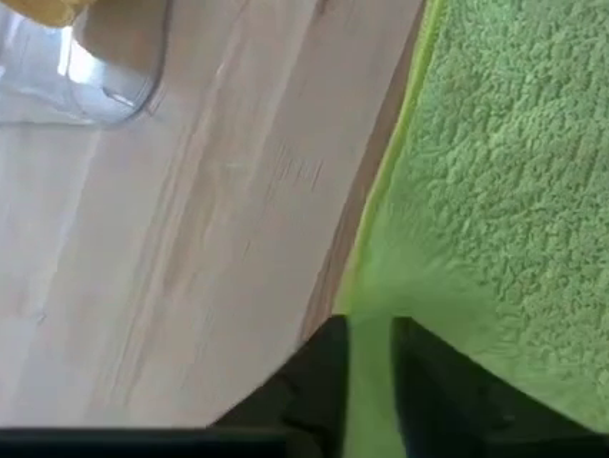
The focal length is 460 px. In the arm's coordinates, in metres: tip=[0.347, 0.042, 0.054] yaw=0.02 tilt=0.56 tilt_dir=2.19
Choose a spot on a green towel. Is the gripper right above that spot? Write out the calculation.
Green towel: at (575, 235)
Spot straight below the gripper: (411, 332)
Offset right in the image ≈ 0.049 m
Offset up in the image ≈ 0.028 m
Image right, in the arm's axes = (cos(yaw), sin(yaw)) = (cos(0.02), sin(0.02)) = (1.000, 0.020)
Image up, in the arm's axes = (-sin(yaw), cos(yaw)) = (-0.020, 1.000)
Move = offset right × image right + offset up × image up = 0.049 × (1.000, 0.020) + 0.028 × (-0.020, 1.000) = (0.048, 0.029) m
Goal = tip + move = (0.347, 0.042) + (0.048, 0.029) = (0.395, 0.071) m
Distance to move = √(0.048² + 0.029²) = 0.056 m
Lined up (within 0.02 m)? 0.056 ≥ 0.02, so no
